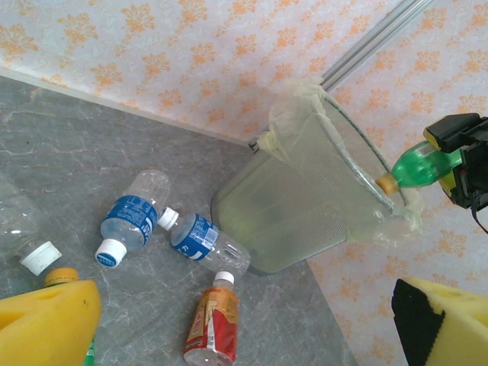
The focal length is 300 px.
Of the two ends of the x-interval covering the red-orange bottle located at (210, 332) and the green bottle located at (427, 162), which, right or left, is set by the red-orange bottle located at (210, 332)?
A: left B: right
Answer: A
Assuming the lens faces south, is the red-orange bottle located at (210, 332) east or west of the green bottle located at (427, 162)?
A: east B: west
Answer: A
In pixel coordinates with the origin at the top-left and y increasing downward, which has the larger y value: the red-orange bottle located at (210, 332) or the green bottle located at (427, 162)?
A: the green bottle B: the red-orange bottle
Answer: B
Scanning the photo bottom row first and moving up, which gets encountered earlier, the red-orange bottle located at (210, 332) or the green bottle located at (427, 162)?
A: the green bottle B: the red-orange bottle
Answer: B
